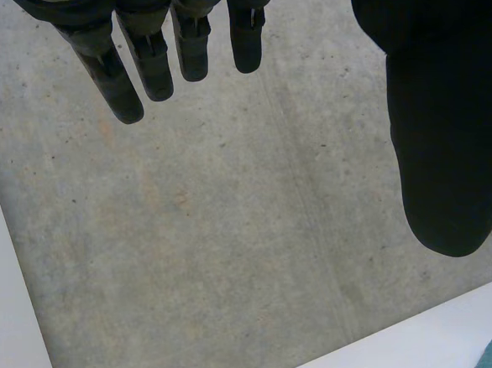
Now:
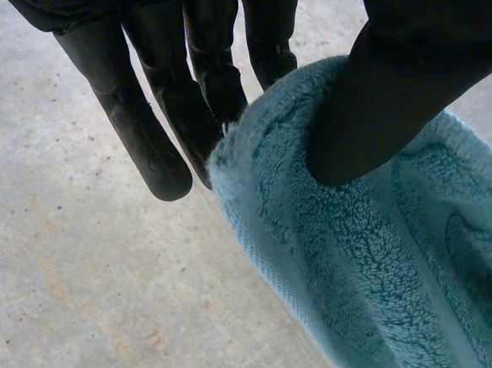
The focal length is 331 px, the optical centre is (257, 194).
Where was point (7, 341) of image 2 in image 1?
[53, 157]
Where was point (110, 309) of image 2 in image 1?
[147, 159]
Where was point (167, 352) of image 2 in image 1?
[189, 213]
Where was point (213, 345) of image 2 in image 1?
[232, 221]
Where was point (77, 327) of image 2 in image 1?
[115, 165]
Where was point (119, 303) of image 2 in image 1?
[157, 156]
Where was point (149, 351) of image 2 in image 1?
[173, 207]
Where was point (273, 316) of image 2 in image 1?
[293, 215]
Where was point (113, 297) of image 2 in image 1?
[153, 149]
